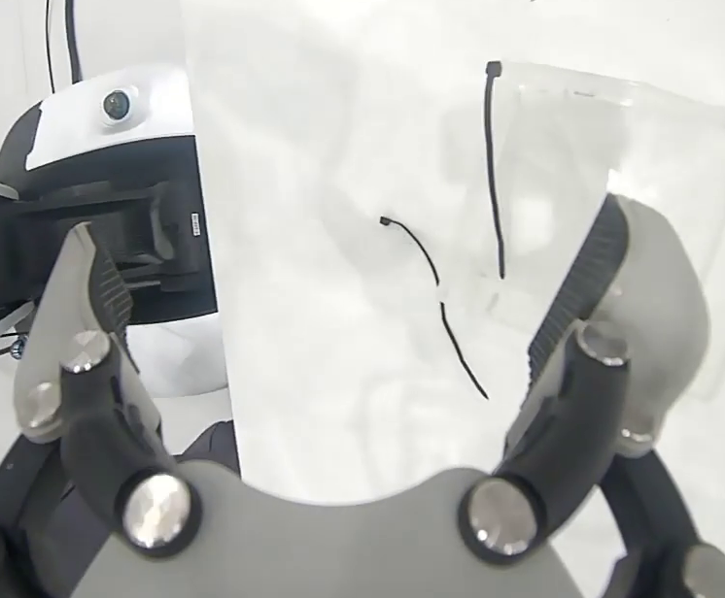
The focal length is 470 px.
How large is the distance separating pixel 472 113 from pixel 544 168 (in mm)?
38

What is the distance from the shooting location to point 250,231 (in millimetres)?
258

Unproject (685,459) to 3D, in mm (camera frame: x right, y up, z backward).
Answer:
(128, -62, -204)

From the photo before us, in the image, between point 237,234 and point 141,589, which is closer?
point 141,589

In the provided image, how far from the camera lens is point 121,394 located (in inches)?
3.14

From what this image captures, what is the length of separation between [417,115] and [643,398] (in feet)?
0.53

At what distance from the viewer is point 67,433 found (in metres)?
0.07

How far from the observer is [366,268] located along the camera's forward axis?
23.6 centimetres

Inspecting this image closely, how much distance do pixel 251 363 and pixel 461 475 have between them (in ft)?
0.74

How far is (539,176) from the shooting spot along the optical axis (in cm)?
19.5

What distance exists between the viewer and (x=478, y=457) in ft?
0.79

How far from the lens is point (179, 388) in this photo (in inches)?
32.01

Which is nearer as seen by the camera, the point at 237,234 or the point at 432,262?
the point at 432,262

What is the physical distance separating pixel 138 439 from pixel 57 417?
0.02 metres

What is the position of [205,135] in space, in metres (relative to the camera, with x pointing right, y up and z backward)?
(-0.087, 0.093, -0.253)

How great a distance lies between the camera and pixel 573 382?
7.5cm

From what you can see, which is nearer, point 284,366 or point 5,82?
point 284,366
